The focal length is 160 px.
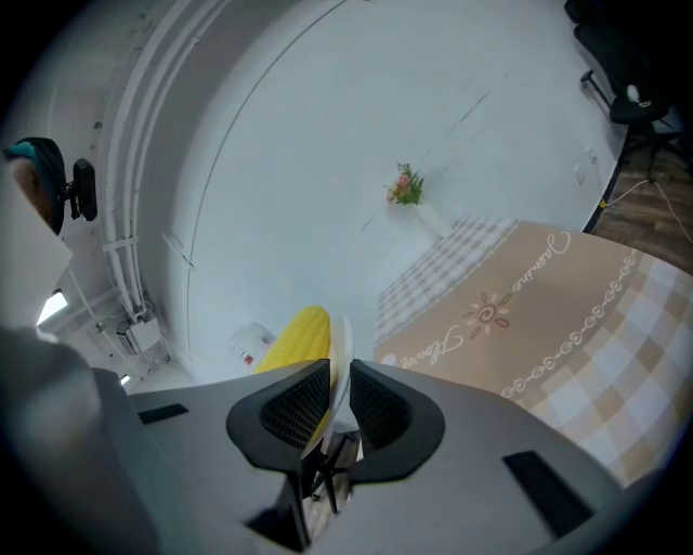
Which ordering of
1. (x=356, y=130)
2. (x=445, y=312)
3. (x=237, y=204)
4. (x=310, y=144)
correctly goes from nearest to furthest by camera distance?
(x=445, y=312) → (x=356, y=130) → (x=310, y=144) → (x=237, y=204)

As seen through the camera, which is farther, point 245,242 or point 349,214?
point 245,242

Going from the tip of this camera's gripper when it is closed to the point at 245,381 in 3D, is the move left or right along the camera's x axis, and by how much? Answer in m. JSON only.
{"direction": "left", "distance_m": 0.042}

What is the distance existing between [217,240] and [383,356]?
1.348 m

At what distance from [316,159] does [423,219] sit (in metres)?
0.595

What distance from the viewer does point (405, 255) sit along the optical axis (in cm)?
79.4

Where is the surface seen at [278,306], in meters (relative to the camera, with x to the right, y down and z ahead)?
(-0.474, 0.205, 1.141)

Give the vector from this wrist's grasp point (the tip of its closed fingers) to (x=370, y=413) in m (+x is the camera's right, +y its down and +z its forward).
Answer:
(0.023, 0.027, -0.026)

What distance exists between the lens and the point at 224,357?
5.912ft

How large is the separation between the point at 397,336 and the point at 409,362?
126 millimetres

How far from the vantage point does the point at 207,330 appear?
1653 mm

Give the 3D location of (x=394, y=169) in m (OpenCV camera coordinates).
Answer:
(0.230, -0.493, 0.650)

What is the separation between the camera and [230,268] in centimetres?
112.8

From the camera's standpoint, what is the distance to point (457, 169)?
1.893ft

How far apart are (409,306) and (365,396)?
520 mm

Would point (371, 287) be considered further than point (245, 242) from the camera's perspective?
No

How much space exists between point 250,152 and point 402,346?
122.0 cm

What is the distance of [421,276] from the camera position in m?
0.629

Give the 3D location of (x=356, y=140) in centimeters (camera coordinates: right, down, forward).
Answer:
(5.9, -64.1, 63.2)

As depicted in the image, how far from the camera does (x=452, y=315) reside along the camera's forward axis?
0.354 m

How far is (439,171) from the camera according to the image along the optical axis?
0.605 metres

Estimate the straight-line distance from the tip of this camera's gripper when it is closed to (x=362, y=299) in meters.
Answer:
0.855

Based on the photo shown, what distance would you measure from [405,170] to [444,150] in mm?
268

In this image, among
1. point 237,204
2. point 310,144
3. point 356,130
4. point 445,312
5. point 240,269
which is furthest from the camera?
point 240,269

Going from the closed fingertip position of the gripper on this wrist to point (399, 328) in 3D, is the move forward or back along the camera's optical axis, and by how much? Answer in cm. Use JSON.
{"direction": "forward", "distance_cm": 40.7}

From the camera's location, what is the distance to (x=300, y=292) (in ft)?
3.408

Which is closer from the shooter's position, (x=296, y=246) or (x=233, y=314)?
(x=296, y=246)
